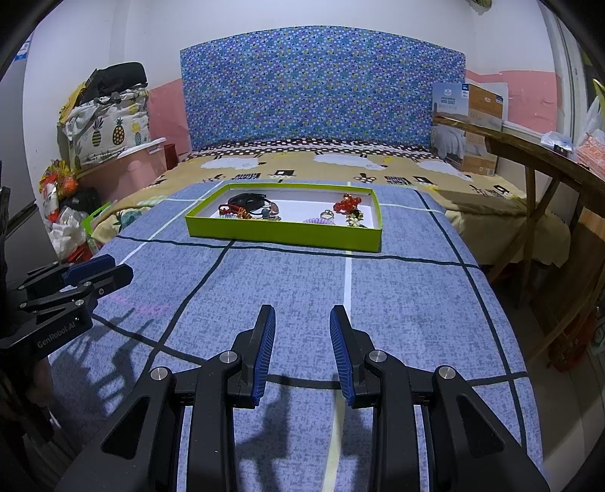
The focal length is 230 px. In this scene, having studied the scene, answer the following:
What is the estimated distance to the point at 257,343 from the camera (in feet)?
0.275

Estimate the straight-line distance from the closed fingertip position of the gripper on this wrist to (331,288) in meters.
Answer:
0.107

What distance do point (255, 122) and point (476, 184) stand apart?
4.377 ft

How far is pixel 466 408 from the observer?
0.046 metres

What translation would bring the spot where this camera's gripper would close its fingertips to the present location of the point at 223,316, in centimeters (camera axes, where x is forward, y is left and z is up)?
(7.3, 7.3, -2.1)

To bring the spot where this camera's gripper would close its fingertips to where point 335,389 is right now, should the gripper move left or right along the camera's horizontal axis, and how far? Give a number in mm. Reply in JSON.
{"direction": "right", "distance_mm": 24}

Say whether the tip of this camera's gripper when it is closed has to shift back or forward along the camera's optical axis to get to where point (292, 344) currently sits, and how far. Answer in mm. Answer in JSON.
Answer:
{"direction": "forward", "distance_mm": 50}

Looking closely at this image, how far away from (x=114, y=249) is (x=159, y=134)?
155.7cm

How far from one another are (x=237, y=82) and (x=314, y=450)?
1.676m

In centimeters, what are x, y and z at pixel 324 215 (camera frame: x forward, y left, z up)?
(36.1, -3.8, 6.0)

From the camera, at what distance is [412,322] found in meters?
0.189

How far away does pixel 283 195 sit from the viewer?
423mm

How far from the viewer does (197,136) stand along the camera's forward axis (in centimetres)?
138.0

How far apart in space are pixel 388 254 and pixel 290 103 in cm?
136.6

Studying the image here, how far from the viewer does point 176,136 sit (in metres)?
1.358

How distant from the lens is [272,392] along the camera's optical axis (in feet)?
0.467

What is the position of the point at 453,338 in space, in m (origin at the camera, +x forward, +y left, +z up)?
(0.167, -0.138, -0.076)

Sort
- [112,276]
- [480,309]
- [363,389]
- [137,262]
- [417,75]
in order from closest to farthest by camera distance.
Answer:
1. [363,389]
2. [112,276]
3. [480,309]
4. [137,262]
5. [417,75]

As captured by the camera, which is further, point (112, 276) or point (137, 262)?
point (137, 262)

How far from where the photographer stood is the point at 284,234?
0.959ft

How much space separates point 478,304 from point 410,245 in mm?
124

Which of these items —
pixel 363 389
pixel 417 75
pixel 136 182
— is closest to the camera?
pixel 363 389

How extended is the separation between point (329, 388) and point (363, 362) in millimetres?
90

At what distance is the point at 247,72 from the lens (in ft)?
3.680

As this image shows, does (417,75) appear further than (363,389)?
Yes

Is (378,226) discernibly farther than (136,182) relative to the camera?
No

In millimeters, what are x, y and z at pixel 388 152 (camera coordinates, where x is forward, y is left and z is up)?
(1190, -505, 586)
